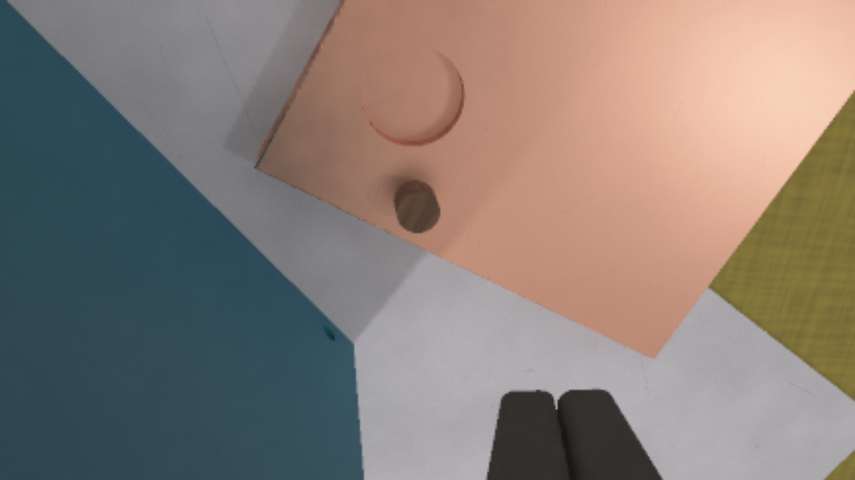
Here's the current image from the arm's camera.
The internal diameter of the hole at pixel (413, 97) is 3 cm.
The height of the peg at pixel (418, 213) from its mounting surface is 1 cm.
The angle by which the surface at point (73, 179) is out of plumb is 0°.
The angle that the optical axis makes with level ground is 64°.
